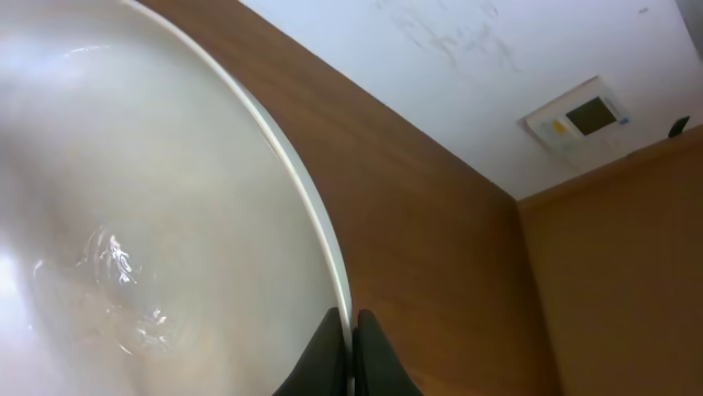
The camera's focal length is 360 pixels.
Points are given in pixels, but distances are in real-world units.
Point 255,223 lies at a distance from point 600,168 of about 81.2 centimetres.
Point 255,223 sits 11.6 centimetres from the camera.
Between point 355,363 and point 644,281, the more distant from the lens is point 644,281.
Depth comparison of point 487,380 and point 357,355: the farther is point 487,380.
